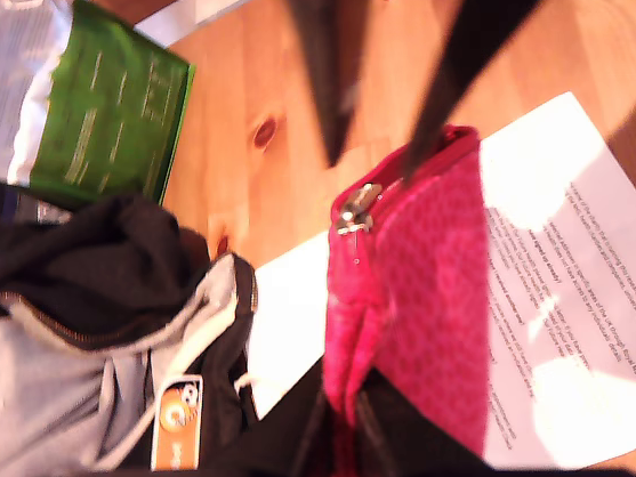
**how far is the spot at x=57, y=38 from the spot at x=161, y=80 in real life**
10.2 cm.

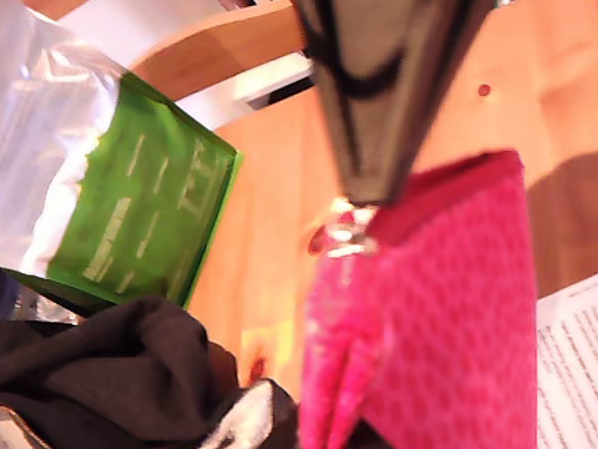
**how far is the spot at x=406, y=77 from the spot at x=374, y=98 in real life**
0.8 cm.

